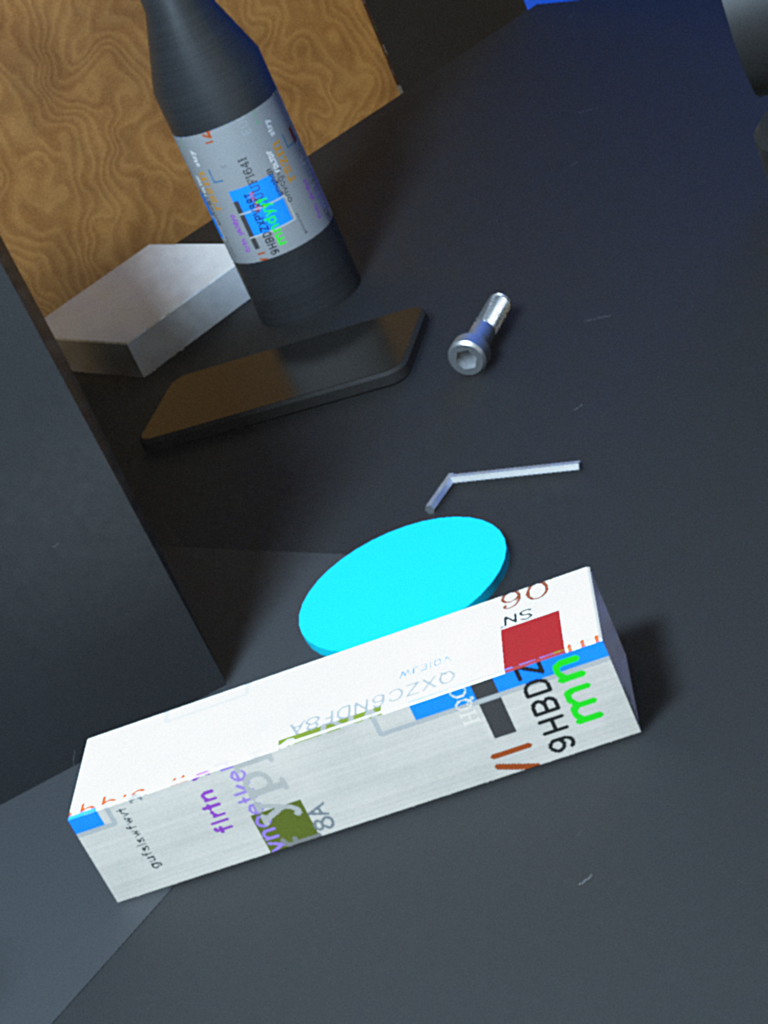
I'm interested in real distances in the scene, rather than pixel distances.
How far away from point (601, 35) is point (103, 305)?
392 mm

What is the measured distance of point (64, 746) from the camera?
717 mm

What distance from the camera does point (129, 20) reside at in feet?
4.778

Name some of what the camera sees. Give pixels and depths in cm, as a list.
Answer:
- hex key [498, 476]: 77.9 cm
- bolt [479, 338]: 87.3 cm

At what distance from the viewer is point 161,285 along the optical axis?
1.100m

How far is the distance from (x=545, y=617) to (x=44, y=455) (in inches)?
7.59

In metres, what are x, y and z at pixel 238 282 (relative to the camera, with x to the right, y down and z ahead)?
(-0.083, -0.130, 1.082)

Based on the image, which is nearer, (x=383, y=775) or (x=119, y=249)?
(x=383, y=775)

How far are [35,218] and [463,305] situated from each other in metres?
0.578

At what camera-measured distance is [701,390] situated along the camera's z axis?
77.8 cm

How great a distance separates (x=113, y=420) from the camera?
101.3 centimetres

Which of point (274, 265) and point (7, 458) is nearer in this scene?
point (7, 458)

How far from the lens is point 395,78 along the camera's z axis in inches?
160.29

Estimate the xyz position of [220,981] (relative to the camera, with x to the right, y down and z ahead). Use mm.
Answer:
(-50, 142, 577)

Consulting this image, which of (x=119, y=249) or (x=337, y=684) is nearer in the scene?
(x=337, y=684)

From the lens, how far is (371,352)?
92.9 cm

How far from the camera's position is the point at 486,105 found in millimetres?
1227

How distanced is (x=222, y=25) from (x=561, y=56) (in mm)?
352
